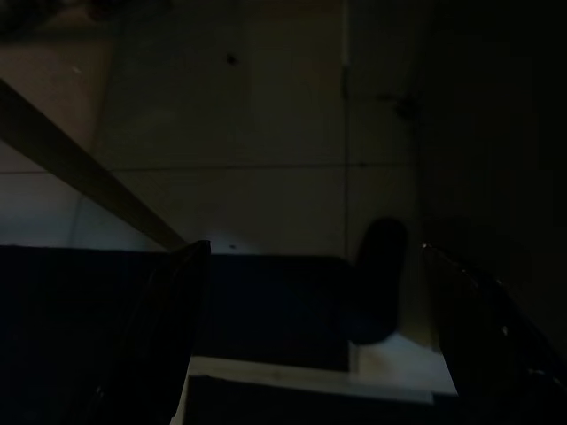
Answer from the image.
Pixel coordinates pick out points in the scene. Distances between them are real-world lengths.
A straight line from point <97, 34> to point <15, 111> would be 73.5 cm long.
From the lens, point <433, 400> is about 40.2 cm away.
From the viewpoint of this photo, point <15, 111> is 19.1 cm away.
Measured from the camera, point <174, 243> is 41.9 cm away.
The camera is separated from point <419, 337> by 43.6 cm.
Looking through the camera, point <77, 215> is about 60.2 cm away.
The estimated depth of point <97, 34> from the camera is 78.7 cm.
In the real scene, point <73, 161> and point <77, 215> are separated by 43.4 cm, point to point.
